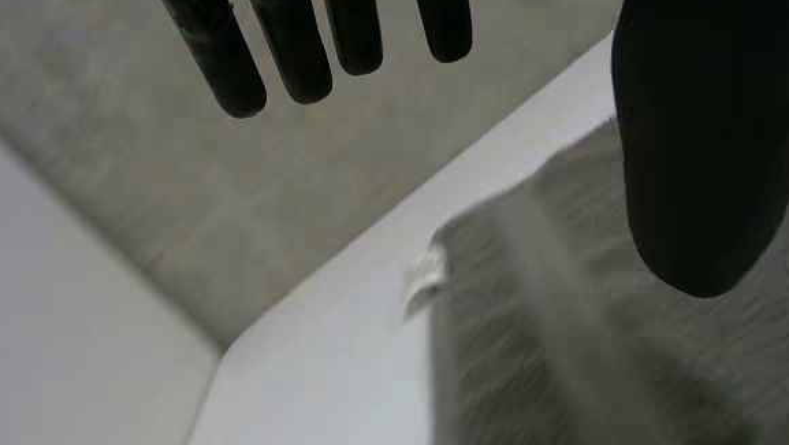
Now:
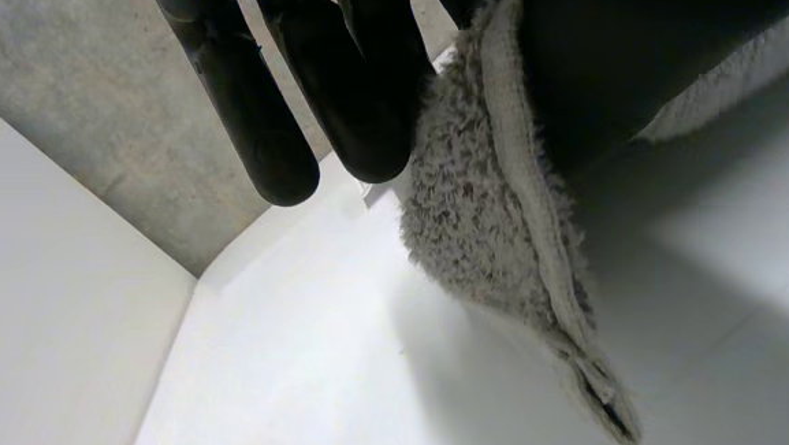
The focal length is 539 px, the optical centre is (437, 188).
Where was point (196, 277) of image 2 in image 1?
[222, 351]
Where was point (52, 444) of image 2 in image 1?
out of view
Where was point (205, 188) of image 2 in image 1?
[236, 268]
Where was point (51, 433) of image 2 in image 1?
out of view
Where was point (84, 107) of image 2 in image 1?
[134, 193]
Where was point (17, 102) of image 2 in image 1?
[77, 187]
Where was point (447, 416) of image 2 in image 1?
out of view
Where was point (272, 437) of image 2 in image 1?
out of view
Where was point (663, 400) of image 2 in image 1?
out of view
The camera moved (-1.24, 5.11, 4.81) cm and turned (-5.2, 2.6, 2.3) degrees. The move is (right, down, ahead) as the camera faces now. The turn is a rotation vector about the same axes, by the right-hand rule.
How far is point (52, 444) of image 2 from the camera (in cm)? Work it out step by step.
Match in image 1: out of view, so can't triangulate
Depth by eye: about 33.1 cm
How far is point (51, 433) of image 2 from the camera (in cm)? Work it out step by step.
Match in image 1: out of view, so can't triangulate
Depth by eye: about 33.6 cm
